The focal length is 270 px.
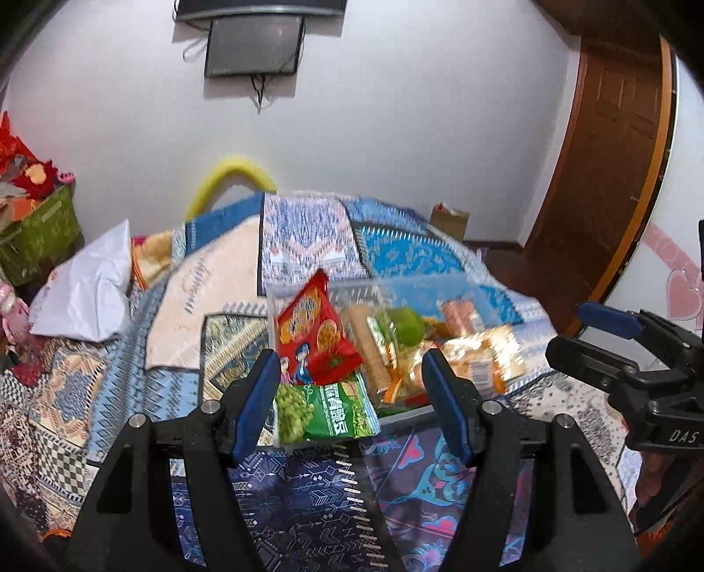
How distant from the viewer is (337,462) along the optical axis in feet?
0.706

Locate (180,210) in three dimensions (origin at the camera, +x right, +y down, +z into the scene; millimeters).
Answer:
(-862, -368, 1119)

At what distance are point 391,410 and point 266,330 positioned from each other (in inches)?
7.92

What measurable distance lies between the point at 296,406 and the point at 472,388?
0.132m

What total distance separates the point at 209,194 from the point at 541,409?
1.385 meters

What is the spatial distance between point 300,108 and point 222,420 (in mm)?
1267

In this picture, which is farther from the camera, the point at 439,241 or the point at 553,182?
the point at 553,182

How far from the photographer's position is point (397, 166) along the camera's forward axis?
1.328 metres

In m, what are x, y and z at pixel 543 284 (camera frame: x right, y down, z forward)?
(1.443, 0.006, 1.686)

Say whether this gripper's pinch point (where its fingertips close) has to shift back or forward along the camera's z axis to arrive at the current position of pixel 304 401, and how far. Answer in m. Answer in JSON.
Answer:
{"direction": "forward", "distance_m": 0.049}

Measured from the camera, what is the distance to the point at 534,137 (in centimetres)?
136.7

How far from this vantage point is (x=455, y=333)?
0.937 ft

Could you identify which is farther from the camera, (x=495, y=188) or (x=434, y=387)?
(x=495, y=188)

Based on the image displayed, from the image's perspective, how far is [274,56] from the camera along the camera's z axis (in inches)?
30.14

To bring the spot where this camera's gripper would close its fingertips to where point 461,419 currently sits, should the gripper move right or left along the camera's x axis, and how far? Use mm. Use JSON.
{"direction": "right", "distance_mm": 33}

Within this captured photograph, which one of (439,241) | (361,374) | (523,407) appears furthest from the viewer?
(439,241)

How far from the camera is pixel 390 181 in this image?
1375 millimetres

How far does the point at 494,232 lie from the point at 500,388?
6.476 ft

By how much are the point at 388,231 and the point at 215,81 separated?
104.5cm

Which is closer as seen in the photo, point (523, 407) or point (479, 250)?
point (523, 407)

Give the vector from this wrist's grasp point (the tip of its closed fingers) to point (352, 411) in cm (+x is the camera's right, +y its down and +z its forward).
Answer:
(0.0, 5.8, 5.2)

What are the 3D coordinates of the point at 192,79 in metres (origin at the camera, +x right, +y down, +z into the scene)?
(-0.690, -0.879, 0.753)

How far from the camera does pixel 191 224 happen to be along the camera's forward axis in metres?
0.543

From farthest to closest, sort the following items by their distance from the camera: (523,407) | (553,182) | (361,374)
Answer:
(553,182) > (523,407) > (361,374)

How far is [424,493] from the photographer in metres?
0.188

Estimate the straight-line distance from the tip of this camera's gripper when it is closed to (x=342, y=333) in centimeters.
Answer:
8.0

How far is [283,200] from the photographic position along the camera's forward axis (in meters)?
0.525
